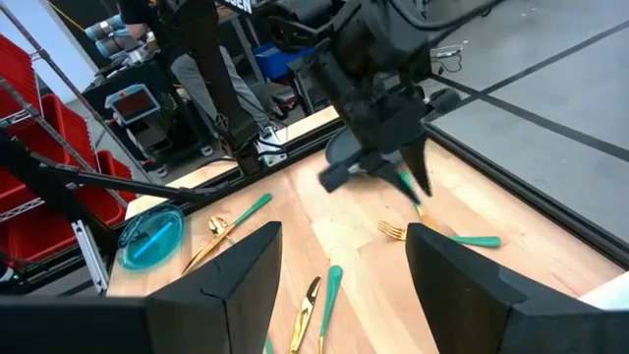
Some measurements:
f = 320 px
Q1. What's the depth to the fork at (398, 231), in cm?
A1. 50.7

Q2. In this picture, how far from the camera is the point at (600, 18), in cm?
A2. 252.2

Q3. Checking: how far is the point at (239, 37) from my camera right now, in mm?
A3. 2678

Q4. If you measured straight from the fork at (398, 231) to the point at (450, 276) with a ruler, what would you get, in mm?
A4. 444

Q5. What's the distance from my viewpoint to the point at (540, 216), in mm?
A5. 447

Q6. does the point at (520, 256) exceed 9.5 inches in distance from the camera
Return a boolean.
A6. True

